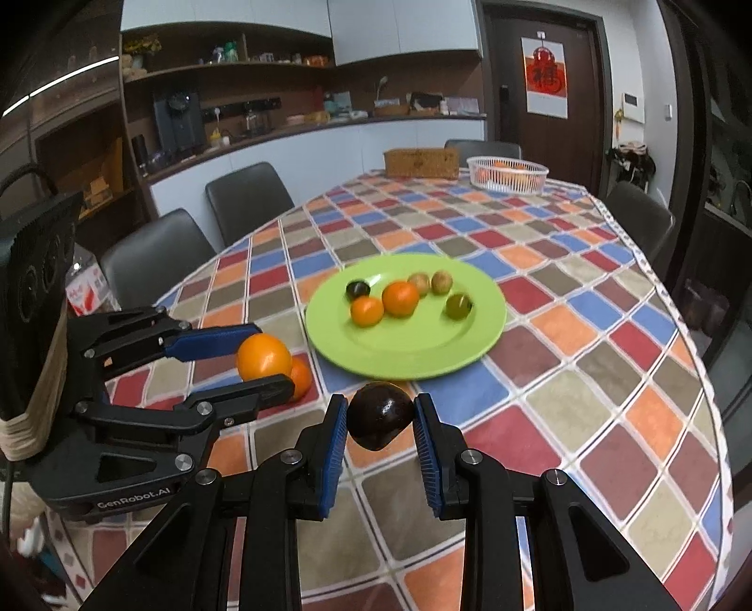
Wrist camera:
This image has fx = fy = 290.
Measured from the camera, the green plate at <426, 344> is 11.0 inches away.
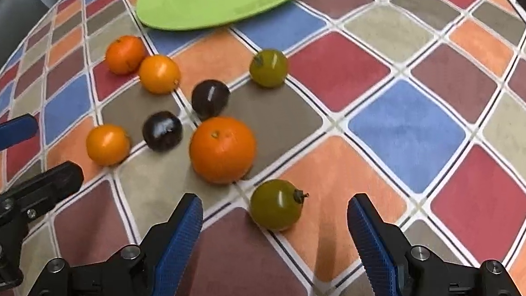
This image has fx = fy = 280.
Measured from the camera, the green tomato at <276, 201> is 5.3 inches away.
